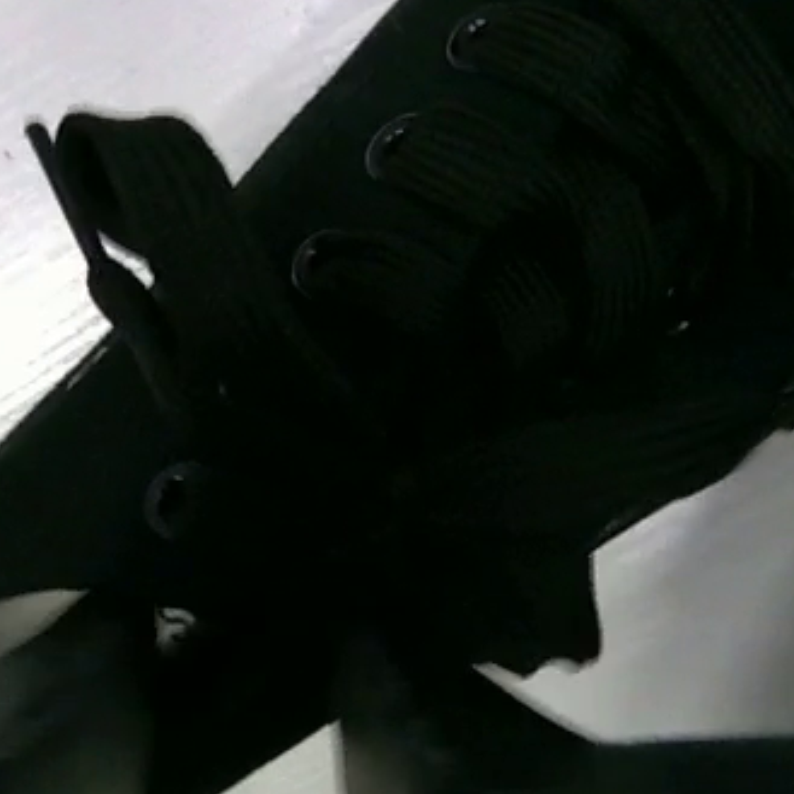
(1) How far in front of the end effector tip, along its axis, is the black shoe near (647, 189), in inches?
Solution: approximately 0.9 in
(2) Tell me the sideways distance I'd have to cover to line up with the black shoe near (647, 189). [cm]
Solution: right: 5.3 cm
